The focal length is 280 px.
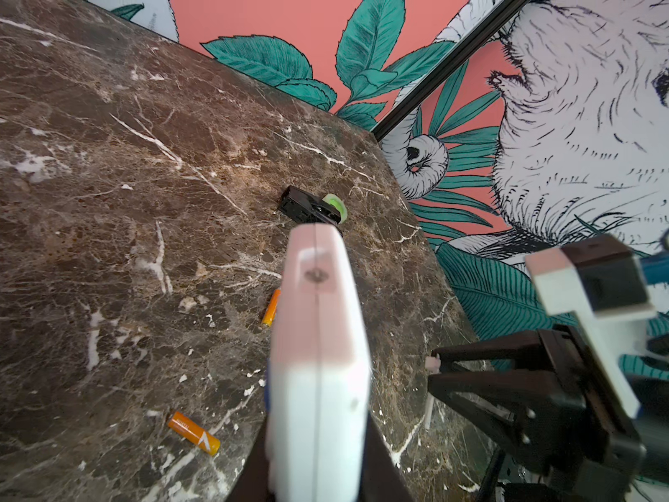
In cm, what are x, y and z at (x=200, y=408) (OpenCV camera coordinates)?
(-11.1, 12.0, 22.7)

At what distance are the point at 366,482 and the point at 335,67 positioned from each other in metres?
0.701

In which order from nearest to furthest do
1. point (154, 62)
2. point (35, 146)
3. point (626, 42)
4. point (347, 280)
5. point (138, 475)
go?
point (347, 280) < point (138, 475) < point (35, 146) < point (154, 62) < point (626, 42)

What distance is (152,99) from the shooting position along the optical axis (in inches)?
12.74

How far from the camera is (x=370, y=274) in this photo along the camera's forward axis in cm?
48.4

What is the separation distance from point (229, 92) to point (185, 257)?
29.5 cm

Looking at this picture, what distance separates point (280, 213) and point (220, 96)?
20.0 centimetres

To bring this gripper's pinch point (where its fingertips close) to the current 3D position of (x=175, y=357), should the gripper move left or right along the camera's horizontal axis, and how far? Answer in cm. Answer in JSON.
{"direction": "left", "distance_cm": 12.6}

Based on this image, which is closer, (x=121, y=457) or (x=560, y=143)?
(x=121, y=457)

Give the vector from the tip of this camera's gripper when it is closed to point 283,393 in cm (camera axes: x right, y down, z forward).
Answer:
(0.0, -2.8, -5.3)

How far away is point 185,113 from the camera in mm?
350

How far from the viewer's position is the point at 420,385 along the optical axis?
44.6 centimetres

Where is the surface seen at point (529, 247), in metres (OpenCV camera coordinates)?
(0.436, -0.008, 0.667)

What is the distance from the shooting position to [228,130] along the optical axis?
394 millimetres

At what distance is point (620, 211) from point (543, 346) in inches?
21.49

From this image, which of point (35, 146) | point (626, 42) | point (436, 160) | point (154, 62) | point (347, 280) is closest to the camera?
point (347, 280)

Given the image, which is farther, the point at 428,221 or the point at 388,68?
the point at 428,221

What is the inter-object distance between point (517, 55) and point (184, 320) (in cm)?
83.8

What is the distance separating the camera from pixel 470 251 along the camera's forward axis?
0.744 m

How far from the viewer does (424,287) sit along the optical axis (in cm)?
60.2

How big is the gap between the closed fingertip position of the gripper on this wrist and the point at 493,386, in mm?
161

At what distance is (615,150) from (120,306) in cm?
82.3

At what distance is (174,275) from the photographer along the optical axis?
10.07 inches

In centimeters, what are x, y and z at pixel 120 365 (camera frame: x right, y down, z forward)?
(-16.0, 8.0, 20.1)

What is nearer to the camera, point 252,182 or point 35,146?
point 35,146

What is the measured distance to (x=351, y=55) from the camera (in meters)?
0.608

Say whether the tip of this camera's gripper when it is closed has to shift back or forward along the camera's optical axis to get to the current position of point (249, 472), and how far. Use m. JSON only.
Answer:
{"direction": "back", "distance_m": 0.032}
